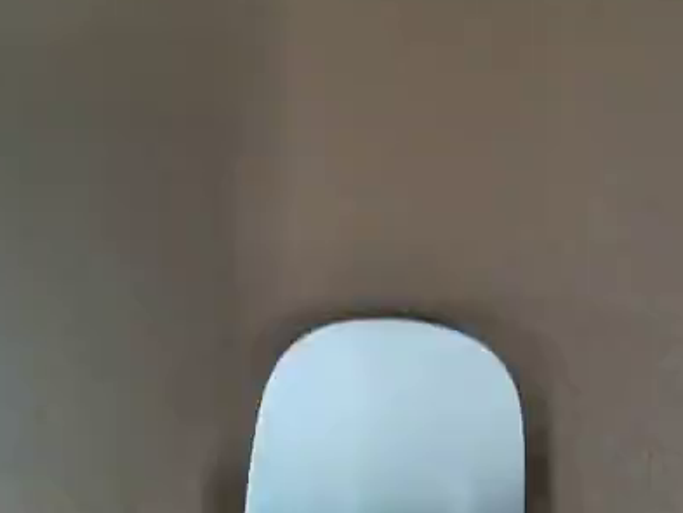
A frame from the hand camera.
Between the spot at pixel x=358, y=468 and the spot at pixel x=268, y=275, the nearer to the camera turns out to be the spot at pixel x=358, y=468.
The distance separating the spot at pixel x=11, y=101 and the spot at pixel x=259, y=141 is roughly 59 mm.
The camera's distance to the spot at pixel x=383, y=484 comes out to 134 mm.
The camera sees the spot at pixel x=11, y=101 at a depth of 163 mm.
The image puts the spot at pixel x=259, y=141 at a depth of 157 mm.
Going straight from the spot at pixel x=358, y=468 to the spot at pixel x=37, y=13 covers 127 mm.
The real-world distance between the spot at pixel x=383, y=484 and the spot at pixel x=490, y=59 is approximately 95 mm.
The camera depth at the spot at pixel x=37, y=13 is 163 mm.
